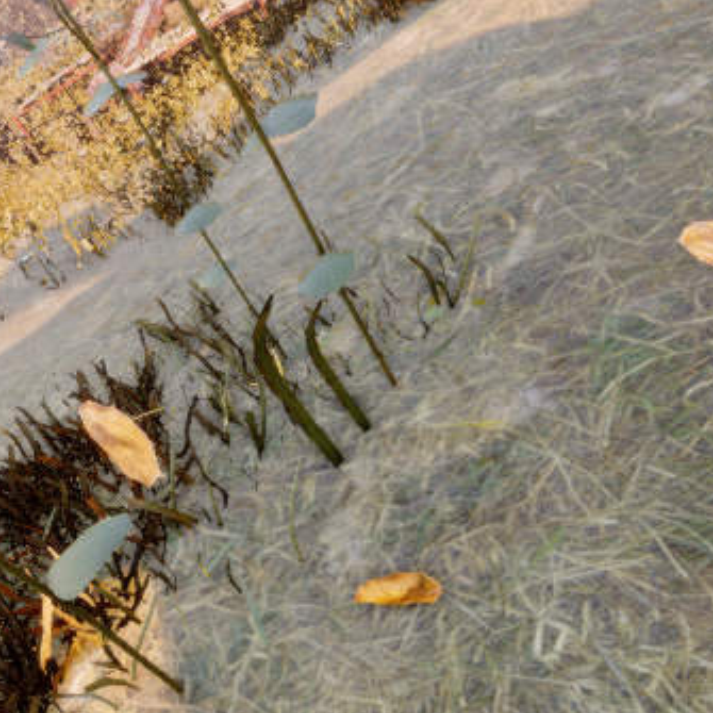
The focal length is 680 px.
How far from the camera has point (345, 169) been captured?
18.5 feet

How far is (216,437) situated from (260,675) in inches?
57.4

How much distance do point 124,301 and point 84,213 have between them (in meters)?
4.58

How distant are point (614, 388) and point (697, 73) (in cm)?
244

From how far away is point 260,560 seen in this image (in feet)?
8.26

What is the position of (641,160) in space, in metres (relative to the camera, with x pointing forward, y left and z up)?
(3.54, -1.38, 0.91)

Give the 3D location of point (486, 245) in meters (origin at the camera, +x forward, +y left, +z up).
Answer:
(3.59, -0.65, 0.52)

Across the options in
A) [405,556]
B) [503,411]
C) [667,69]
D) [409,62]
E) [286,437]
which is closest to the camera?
[405,556]

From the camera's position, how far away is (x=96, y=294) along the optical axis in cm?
693

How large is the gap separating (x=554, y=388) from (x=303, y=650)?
131cm

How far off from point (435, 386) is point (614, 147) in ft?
5.86

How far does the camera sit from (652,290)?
2.74 m

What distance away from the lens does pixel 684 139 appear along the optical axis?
3.52 metres

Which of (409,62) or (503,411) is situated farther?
(409,62)

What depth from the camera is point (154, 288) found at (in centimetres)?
582

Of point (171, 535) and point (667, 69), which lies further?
point (667, 69)

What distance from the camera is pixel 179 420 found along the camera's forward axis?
12.0 feet

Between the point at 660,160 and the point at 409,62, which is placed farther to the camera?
the point at 409,62

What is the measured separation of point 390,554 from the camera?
7.42 ft

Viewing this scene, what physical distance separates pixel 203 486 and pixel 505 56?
14.4ft

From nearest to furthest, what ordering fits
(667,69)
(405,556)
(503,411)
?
(405,556) → (503,411) → (667,69)

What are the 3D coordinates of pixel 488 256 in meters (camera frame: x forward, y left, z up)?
(3.50, -0.65, 0.46)

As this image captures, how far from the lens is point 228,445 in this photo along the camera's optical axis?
3090mm
